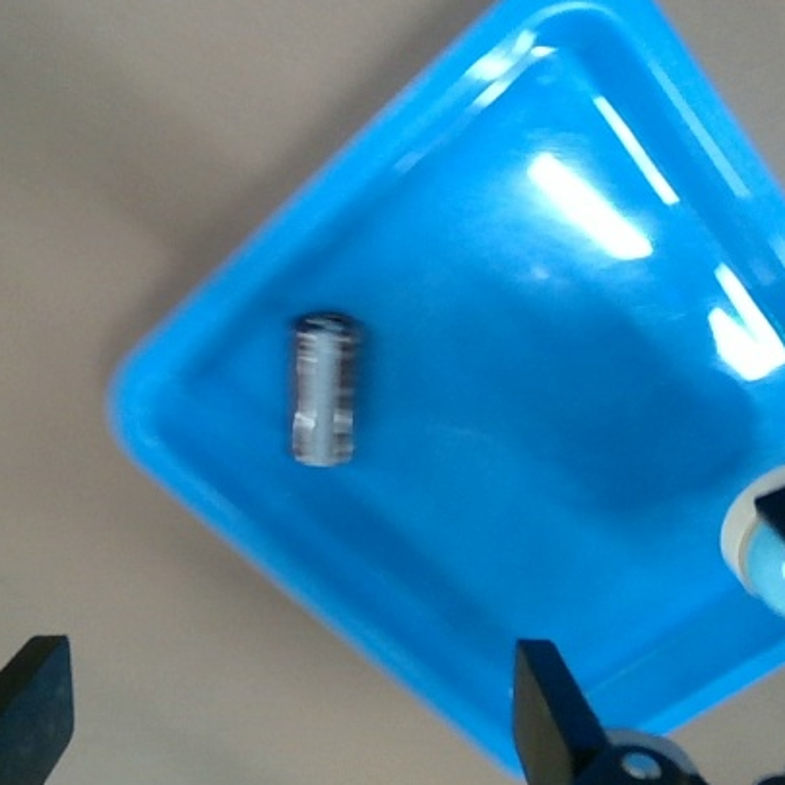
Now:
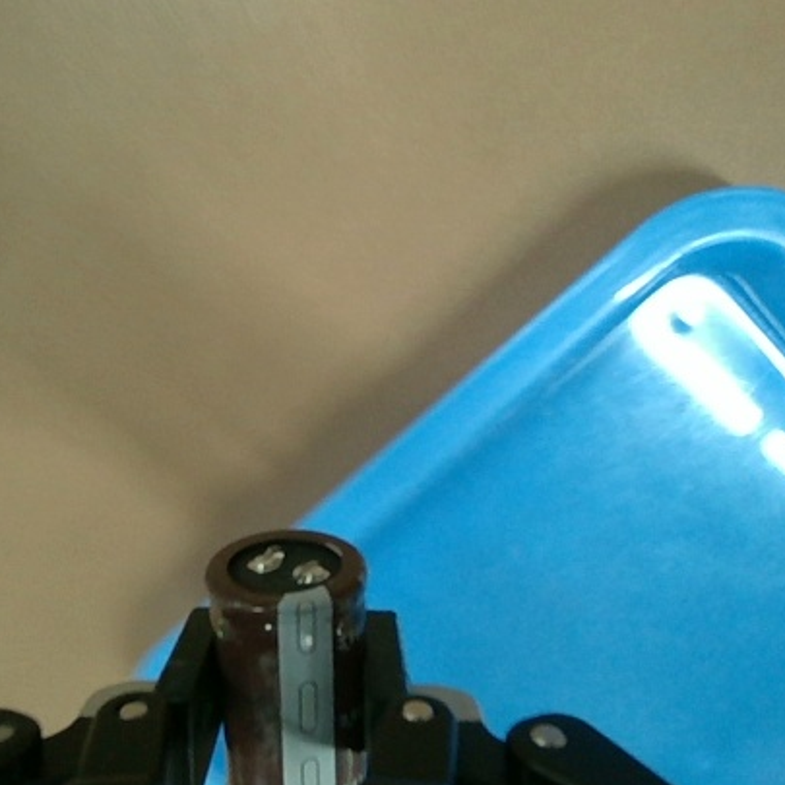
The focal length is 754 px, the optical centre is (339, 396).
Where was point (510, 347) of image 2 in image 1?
[404, 98]
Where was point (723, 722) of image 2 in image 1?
[565, 413]
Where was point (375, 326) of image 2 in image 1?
[298, 91]
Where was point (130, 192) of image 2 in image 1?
out of view
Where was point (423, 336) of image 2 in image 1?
[338, 100]
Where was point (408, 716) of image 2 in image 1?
on the gripper
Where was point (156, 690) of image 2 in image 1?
on the gripper
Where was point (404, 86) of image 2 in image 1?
out of view
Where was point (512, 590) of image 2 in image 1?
[409, 312]
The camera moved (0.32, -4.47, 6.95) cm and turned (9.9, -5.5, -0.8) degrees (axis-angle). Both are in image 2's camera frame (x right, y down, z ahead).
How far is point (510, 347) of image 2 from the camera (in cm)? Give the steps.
In image 1: (404, 98)
Lens distortion: small
With the camera's turn undone = (404, 98) rotated by (-9.9, 5.5, 0.8) degrees = (476, 239)
Shift in y = 239 - 347 = -108 px
Pixels from centre = 239 - 396 = -157 px
Depth = (focal length * move down - pixels from centre * move ahead) / shift = (754 * (-4.47) - (-157) * 6.95) / (-108) = (-3370.38 - (-1091.15)) / (-108) = -2279.23 / (-108) = 21.1 cm
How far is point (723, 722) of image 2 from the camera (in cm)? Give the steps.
In image 1: (565, 413)
Lens distortion: small
With the camera's turn undone = (565, 413) rotated by (-9.9, 5.5, 0.8) degrees = (651, 552)
Shift in y = 552 - 722 = -170 px
Pixels from centre = 552 - 396 = 156 px
Depth = (focal length * move down - pixels from centre * move ahead) / shift = (754 * (-4.47) - 156 * 6.95) / (-170) = (-3370.38 - 1084.2) / (-170) = -4454.58 / (-170) = 26.2 cm
